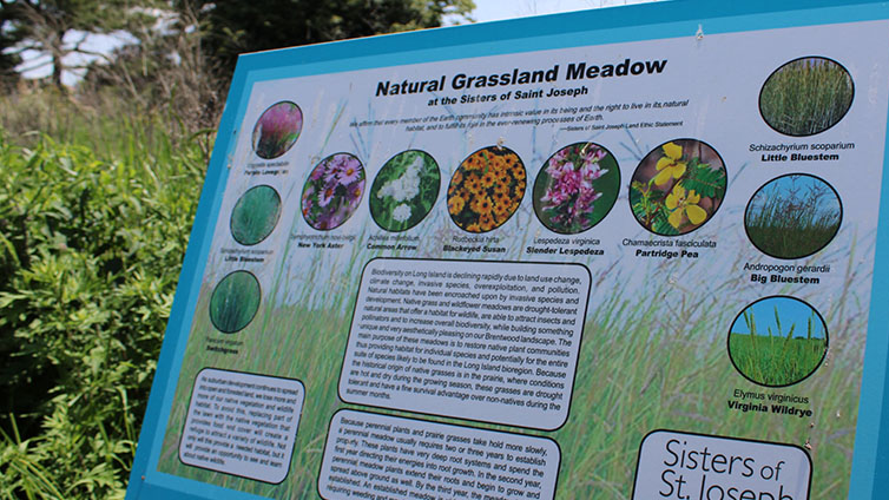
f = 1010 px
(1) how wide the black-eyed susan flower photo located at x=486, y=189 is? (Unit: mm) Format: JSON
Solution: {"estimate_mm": 94}
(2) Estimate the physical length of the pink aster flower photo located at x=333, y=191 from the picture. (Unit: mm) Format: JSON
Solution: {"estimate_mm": 93}
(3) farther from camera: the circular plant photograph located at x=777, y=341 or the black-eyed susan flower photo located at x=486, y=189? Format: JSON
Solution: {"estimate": "black-eyed susan flower photo"}
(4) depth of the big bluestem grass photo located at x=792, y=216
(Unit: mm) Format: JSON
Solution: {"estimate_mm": 848}
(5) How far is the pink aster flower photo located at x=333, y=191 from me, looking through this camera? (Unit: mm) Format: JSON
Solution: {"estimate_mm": 1131}
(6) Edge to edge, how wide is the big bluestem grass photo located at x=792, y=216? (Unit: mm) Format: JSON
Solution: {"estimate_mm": 85}
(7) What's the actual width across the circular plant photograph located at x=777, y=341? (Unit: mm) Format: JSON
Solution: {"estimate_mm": 82}
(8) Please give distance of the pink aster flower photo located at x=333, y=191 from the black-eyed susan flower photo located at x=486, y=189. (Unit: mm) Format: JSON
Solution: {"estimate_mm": 210}
